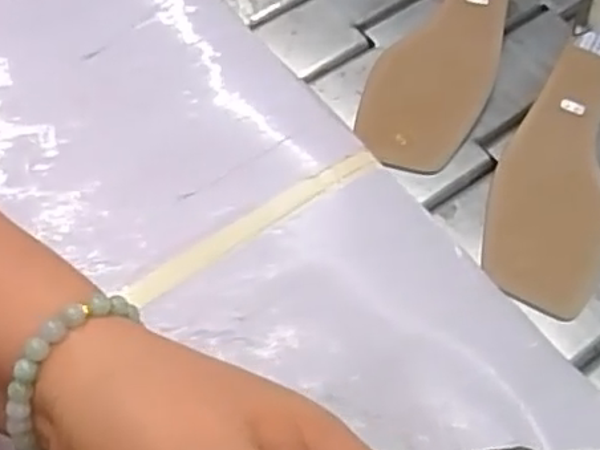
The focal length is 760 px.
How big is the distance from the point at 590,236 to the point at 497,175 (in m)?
0.07

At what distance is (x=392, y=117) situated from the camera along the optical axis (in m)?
0.50

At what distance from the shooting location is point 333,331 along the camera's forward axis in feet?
1.31

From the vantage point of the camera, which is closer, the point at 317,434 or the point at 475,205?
the point at 317,434

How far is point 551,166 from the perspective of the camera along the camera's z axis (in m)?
0.48

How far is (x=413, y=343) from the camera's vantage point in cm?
39.6

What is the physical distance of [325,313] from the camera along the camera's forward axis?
0.40m

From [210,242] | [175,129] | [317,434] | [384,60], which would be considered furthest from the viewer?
[384,60]

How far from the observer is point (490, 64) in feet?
1.68

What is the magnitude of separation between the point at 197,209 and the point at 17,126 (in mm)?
128

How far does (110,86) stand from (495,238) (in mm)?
255

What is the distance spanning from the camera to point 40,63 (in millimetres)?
476

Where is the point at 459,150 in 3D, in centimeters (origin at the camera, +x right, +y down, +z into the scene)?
(10.5, -4.9, 49.4)

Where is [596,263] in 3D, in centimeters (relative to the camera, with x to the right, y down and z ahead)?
(17.9, 2.3, 45.3)

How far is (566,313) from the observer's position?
0.44 m

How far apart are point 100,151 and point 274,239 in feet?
0.40

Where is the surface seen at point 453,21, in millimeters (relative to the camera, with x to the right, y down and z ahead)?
(106, -140, 519)

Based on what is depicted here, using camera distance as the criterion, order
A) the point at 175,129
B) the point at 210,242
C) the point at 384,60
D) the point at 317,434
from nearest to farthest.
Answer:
the point at 317,434
the point at 210,242
the point at 175,129
the point at 384,60

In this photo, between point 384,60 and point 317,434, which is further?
point 384,60

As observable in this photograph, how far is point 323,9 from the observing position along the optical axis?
560 millimetres

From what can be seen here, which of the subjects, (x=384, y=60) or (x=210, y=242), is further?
(x=384, y=60)

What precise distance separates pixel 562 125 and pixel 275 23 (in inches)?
8.46

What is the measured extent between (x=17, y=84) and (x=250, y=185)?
164 mm
